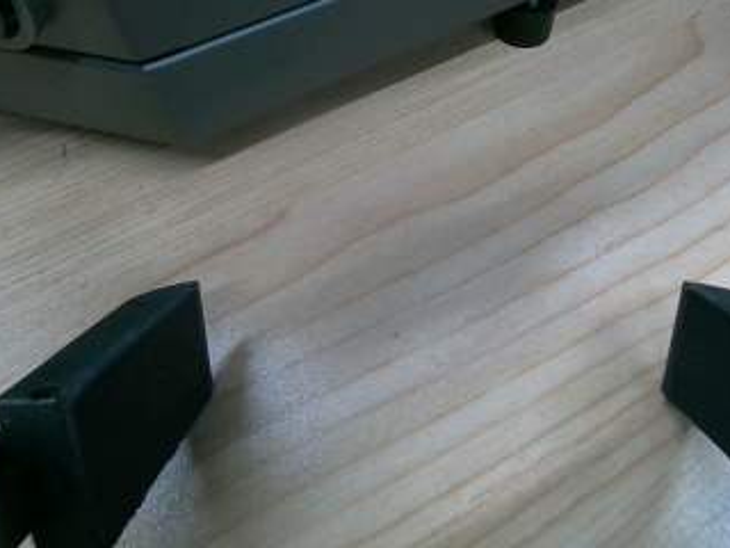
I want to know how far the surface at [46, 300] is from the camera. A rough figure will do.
approx. 12 centimetres
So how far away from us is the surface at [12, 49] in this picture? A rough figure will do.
approx. 10 centimetres
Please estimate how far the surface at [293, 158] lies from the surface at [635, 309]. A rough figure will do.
approx. 9 centimetres
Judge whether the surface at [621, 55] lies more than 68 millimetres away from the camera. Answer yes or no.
yes
